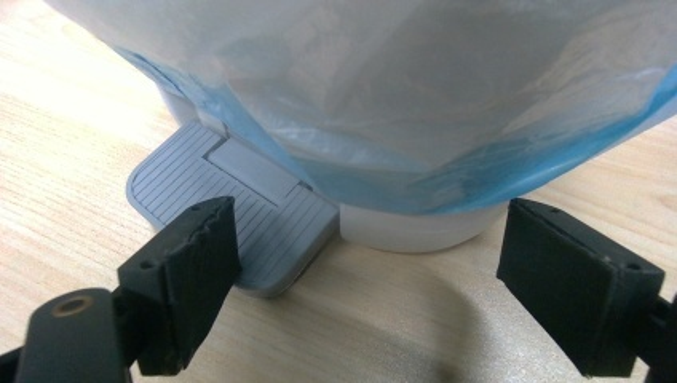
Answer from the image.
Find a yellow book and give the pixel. No yellow book in this image.
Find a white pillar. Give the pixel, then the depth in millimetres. Not in this picture.
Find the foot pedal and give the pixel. (275, 230)
